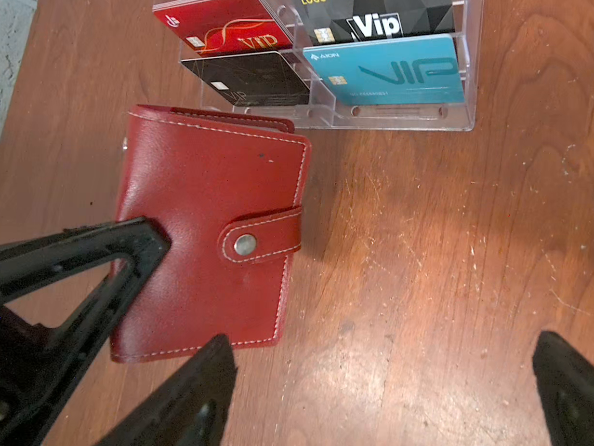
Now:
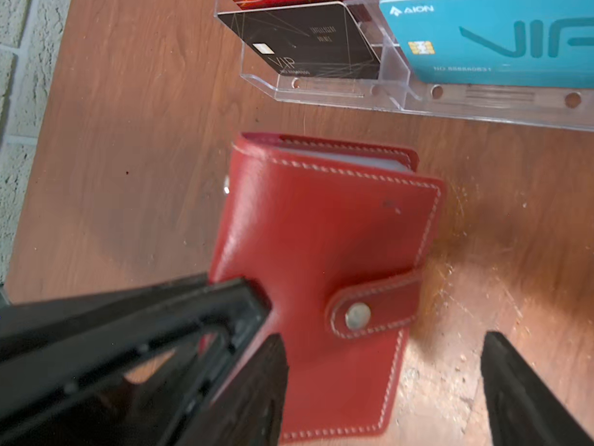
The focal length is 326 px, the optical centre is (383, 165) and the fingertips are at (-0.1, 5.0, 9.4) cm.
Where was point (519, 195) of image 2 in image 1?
[414, 180]
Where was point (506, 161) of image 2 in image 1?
[405, 157]
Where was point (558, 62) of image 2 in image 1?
[426, 86]
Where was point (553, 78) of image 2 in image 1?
[428, 96]
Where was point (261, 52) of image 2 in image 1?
[218, 88]
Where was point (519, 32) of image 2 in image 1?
[395, 68]
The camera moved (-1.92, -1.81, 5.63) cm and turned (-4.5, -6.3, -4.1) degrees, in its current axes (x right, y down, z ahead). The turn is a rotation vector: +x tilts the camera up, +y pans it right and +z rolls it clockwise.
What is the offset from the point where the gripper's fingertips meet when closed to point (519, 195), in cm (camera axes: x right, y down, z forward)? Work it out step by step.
Match in image 1: (414, 180)
Lens distortion: small
Corrected for the turn = (414, 180) rotated by (4.5, 6.3, 4.1) degrees = (450, 158)
Parallax in x = 450 - 519 = -69 px
Pixels from centre = 450 - 383 = 67 px
Depth = (focal length · move right - pixels from centre · move ahead) / parallax = (326 · (-1.92) - 67 · 5.63) / (-69) = (-625.92 - 377.21) / (-69) = -1003.13 / (-69) = 14.5 cm
Right of the camera = (x - centre x) · depth / focal length = (519 - 383) · 14.5 / 326 = 6.0 cm
Down from the camera = (y - centre y) · depth / focal length = (195 - 165) · 14.5 / 326 = 1.3 cm
Offset = (right, down, depth) - fingertips = (6.0, 1.3, 14.5) - (-0.1, 5.0, 9.4) = (6.1, -3.7, 5.1) cm
If I closed now, would that point be between the fingertips? no
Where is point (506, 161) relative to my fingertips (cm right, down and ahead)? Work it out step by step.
Match in image 1: (405, 157)
Lens distortion: small
Corrected for the turn = (405, 157) rotated by (4.5, 6.3, 4.1) degrees = (443, 134)
Parallax in x = 443 - 506 = -63 px
Pixels from centre = 443 - 383 = 60 px
Depth = (focal length · move right - pixels from centre · move ahead) / parallax = (326 · (-1.92) - 60 · 5.63) / (-63) = (-625.92 - 337.8) / (-63) = -963.72 / (-63) = 15.3 cm
Right of the camera = (x - centre x) · depth / focal length = (506 - 383) · 15.3 / 326 = 5.8 cm
Down from the camera = (y - centre y) · depth / focal length = (161 - 165) · 15.3 / 326 = -0.2 cm
Offset = (right, down, depth) - fingertips = (5.8, -0.2, 15.3) - (-0.1, 5.0, 9.4) = (5.9, -5.2, 5.9) cm
If I closed now, would that point be between the fingertips? no
